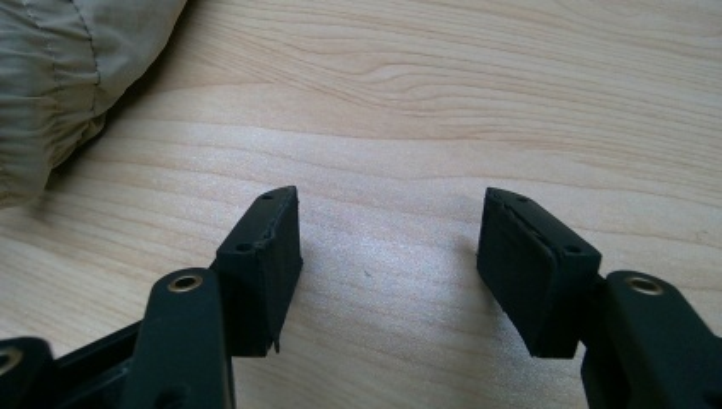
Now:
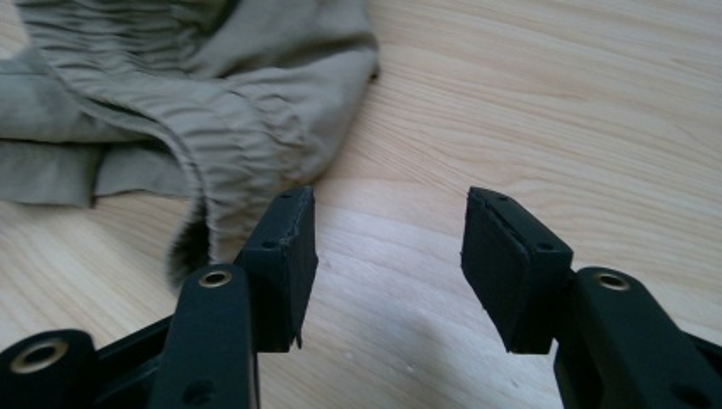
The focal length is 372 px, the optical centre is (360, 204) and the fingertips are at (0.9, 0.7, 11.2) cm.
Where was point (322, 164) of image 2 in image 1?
[133, 65]
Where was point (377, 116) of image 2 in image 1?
[220, 18]
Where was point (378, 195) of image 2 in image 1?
[221, 101]
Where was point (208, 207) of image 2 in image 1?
out of view
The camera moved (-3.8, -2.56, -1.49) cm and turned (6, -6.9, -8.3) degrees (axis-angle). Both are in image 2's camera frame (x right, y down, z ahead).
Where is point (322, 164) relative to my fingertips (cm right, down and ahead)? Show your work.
Same point in image 1: (133, 65)
Lens distortion: small
Corrected for the turn = (133, 65) rotated by (-6, 6.9, 8.3) degrees = (214, 89)
Shift in x = 214 − 322 = -108 px
Pixels from centre = 214 − 360 = -146 px
Depth = (focal length × move right − pixels from centre × move ahead) ÷ shift = (372 × (-3.8) − (-146) × (-1.49)) ÷ (-108) = (-1413.6 − 217.54) ÷ (-108) = -1631.14 ÷ (-108) = 15.1 cm
Right of the camera = (x − centre x) × depth ÷ focal length = (322 − 360) × 15.1 ÷ 372 = -1.5 cm
Down from the camera = (y − centre y) × depth ÷ focal length = (164 − 204) × 15.1 ÷ 372 = -1.6 cm
From the fingertips = (right, down, depth) − fingertips = (-1.5, -1.6, 15.1) − (0.9, 0.7, 11.2) = (-2.4, -2.3, 3.9) cm
Would the fingertips close on that exact spot? no
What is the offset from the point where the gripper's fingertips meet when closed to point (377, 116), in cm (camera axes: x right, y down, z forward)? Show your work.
Same point in image 1: (220, 18)
Lens distortion: small
Corrected for the turn = (220, 18) rotated by (-6, 6.9, 8.3) degrees = (297, 56)
Shift in x = 297 − 377 = -80 px
Pixels from centre = 297 − 360 = -63 px
Depth = (focal length × move right − pixels from centre × move ahead) ÷ shift = (372 × (-3.8) − (-63) × (-1.49)) ÷ (-80) = (-1413.6 − 93.87) ÷ (-80) = -1507.47 ÷ (-80) = 18.8 cm
Right of the camera = (x − centre x) × depth ÷ focal length = (377 − 360) × 18.8 ÷ 372 = 0.9 cm
Down from the camera = (y − centre y) × depth ÷ focal length = (116 − 204) × 18.8 ÷ 372 = -4.4 cm
From the fingertips = (right, down, depth) − fingertips = (0.9, -4.4, 18.8) − (0.9, 0.7, 11.2) = (0.0, -5.1, 7.6) cm
Would the fingertips close on that exact spot? no
